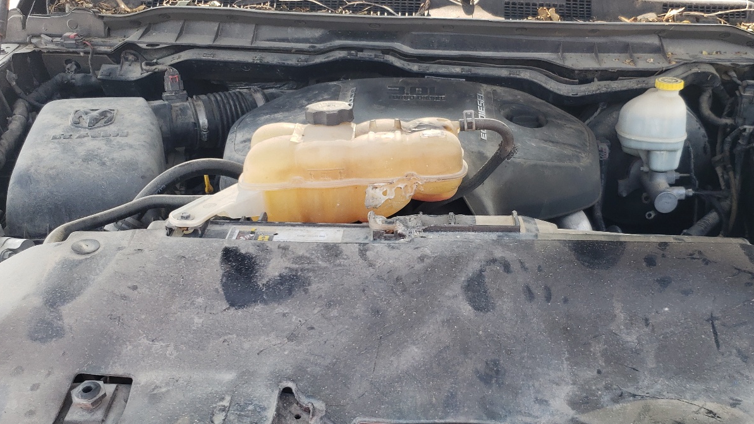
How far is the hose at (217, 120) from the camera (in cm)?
140.0
